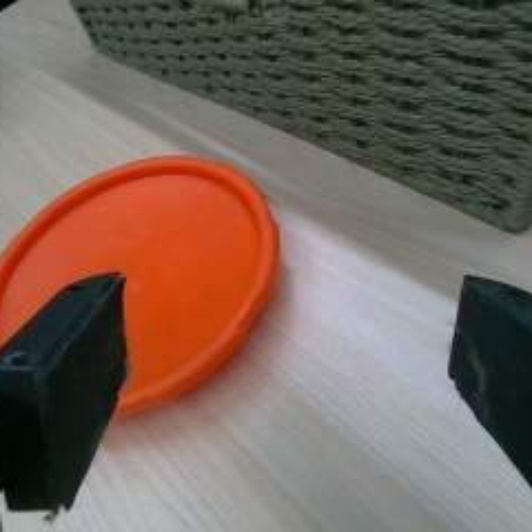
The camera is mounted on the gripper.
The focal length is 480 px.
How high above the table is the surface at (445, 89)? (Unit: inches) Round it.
2 inches.

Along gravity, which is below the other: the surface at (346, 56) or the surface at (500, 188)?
The surface at (500, 188).

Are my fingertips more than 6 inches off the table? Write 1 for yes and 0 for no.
0.

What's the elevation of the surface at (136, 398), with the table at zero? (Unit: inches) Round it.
1 inch.

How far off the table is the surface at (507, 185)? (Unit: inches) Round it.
1 inch.

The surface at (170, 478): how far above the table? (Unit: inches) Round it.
0 inches.

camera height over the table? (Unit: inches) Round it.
7 inches.

